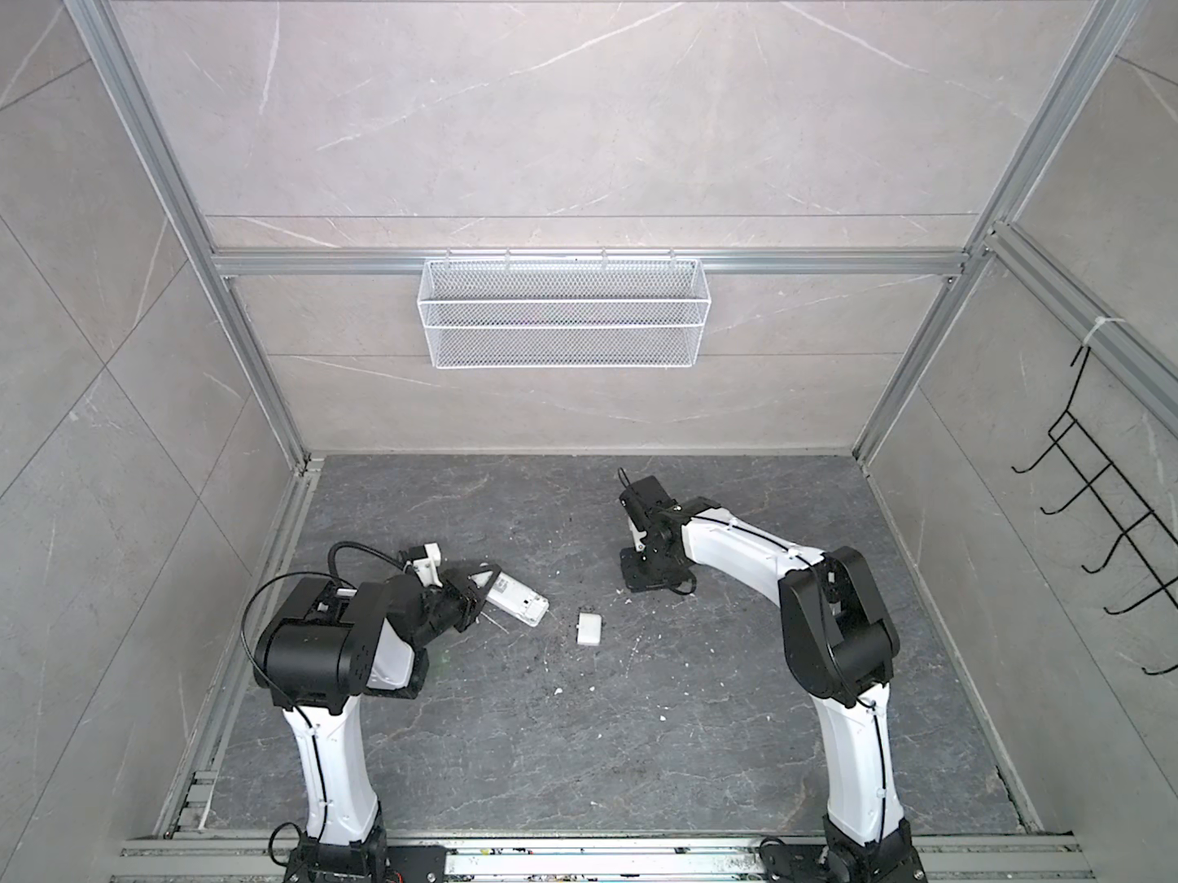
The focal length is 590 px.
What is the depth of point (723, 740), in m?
0.866
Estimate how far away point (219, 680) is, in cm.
97.4
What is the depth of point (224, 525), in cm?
100.0
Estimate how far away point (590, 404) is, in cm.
116.9
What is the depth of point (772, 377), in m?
1.119
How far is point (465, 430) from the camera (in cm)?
122.3
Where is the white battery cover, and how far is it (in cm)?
(588, 631), 97.0 cm
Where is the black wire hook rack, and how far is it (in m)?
(1105, 498), 0.737 m
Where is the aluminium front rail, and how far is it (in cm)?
(973, 879), 76.4 cm
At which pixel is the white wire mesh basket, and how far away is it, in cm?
(536, 322), 95.5 cm
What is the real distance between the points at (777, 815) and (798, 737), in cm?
11.7
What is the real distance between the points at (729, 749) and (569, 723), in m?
0.233
